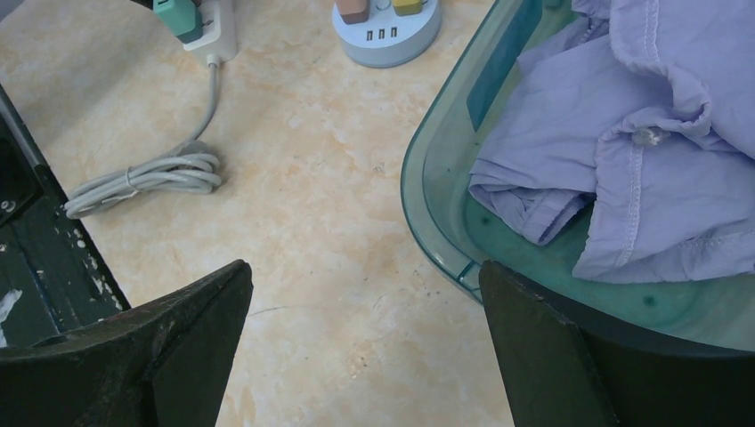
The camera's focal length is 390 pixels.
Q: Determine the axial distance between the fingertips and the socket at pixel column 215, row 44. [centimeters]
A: 34
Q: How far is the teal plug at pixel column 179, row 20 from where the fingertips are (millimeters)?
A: 394
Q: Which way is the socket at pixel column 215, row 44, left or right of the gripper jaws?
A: left
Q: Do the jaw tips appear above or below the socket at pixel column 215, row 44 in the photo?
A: below
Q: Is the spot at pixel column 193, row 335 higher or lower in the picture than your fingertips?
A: lower
